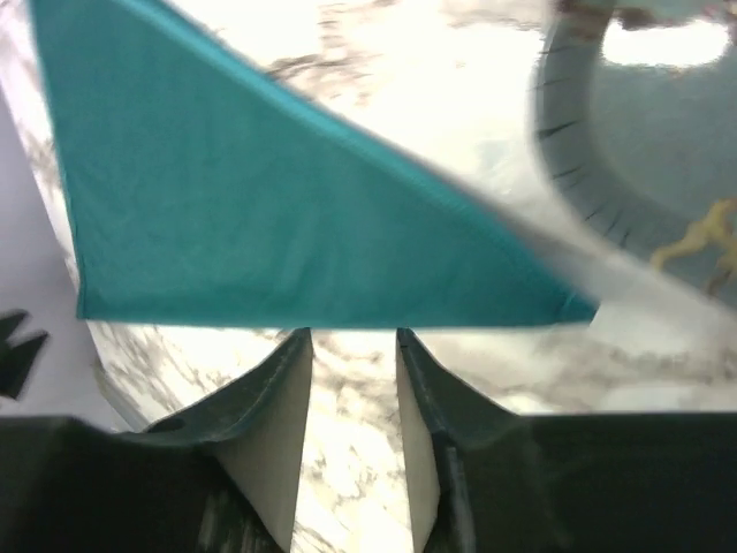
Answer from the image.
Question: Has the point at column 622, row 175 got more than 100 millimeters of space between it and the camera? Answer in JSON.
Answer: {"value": true}

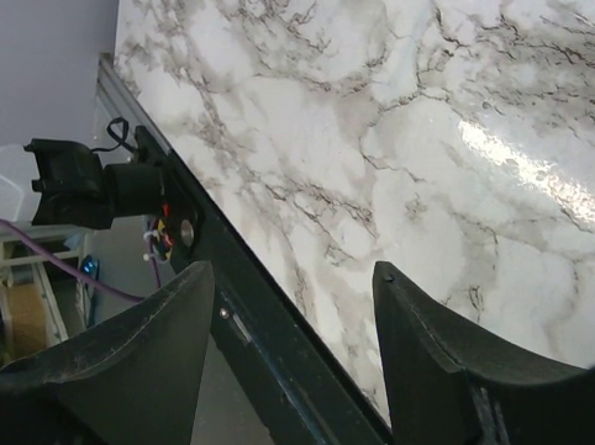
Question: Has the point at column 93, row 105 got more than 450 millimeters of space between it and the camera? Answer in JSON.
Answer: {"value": true}

